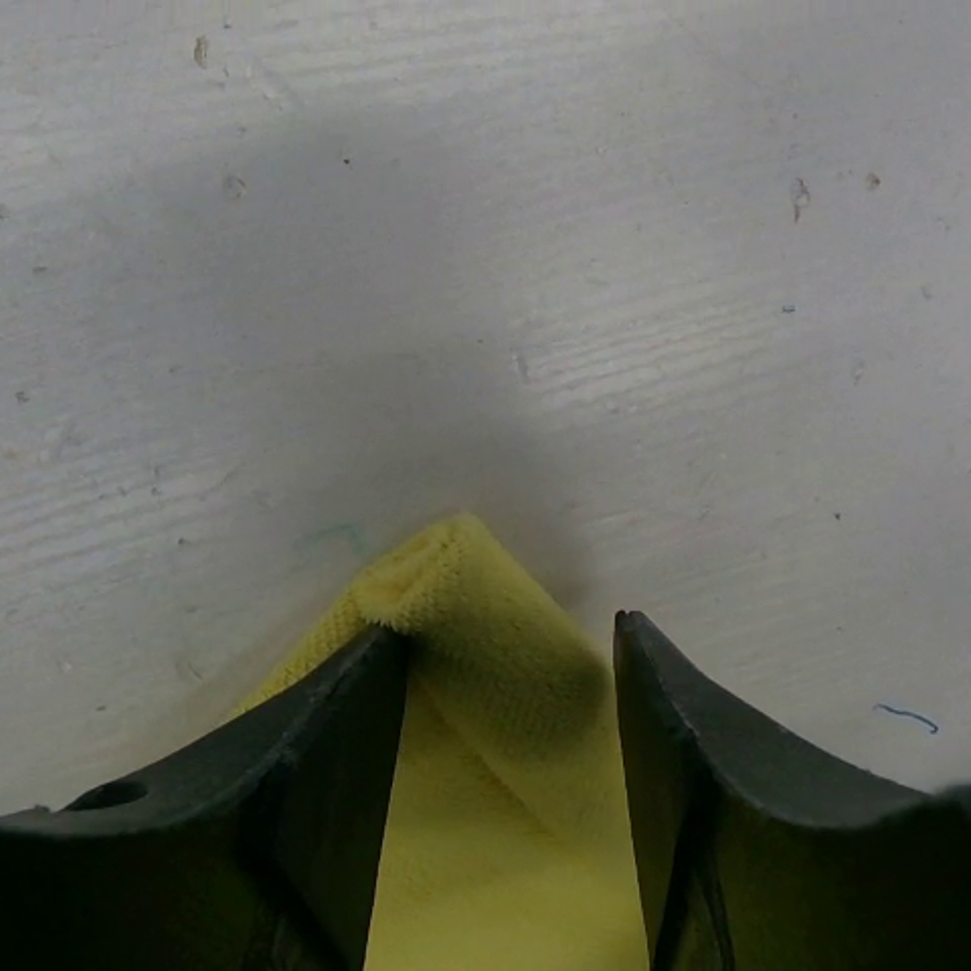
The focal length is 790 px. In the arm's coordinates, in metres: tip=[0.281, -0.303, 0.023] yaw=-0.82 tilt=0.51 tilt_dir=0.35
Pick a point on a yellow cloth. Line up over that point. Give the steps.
Yellow cloth: at (508, 870)
Where the gripper would land: (511, 621)
Offset right in the picture ~ 0.000 m
Offset up in the picture ~ -0.071 m
Picture right, in the arm's axes = (cos(yaw), sin(yaw)) = (cos(-0.82), sin(-0.82)) = (0.682, -0.731)
Picture up, in the arm's axes = (-sin(yaw), cos(yaw)) = (0.731, 0.682)
Move = offset right * picture right + offset up * picture up = 0.000 * (0.682, -0.731) + (-0.071) * (0.731, 0.682) = (-0.052, -0.048) m
Goal = tip + move = (0.281, -0.303) + (-0.052, -0.048) = (0.229, -0.351) m
Length of the move = sqrt((-0.052)**2 + (-0.048)**2) = 0.071 m
Lined up before the move (within 0.02 m)? 0.071 >= 0.02, so no
